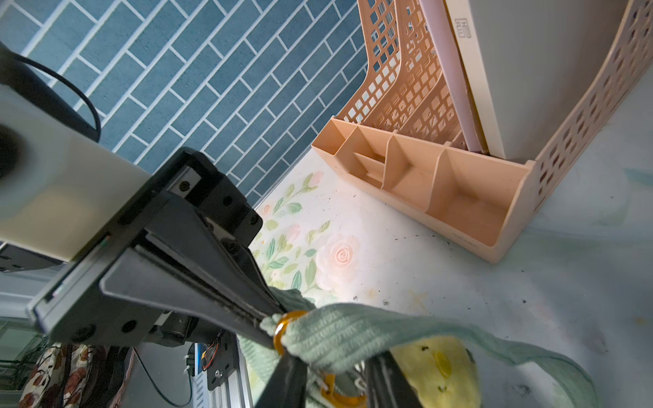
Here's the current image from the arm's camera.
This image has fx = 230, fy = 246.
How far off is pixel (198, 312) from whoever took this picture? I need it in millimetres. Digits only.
95
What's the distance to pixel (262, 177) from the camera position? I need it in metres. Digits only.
0.675
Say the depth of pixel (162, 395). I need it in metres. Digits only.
0.473
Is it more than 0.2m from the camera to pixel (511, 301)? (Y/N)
Y
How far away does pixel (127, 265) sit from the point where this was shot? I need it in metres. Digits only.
0.090
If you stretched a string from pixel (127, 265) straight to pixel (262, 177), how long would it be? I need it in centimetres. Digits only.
60.8
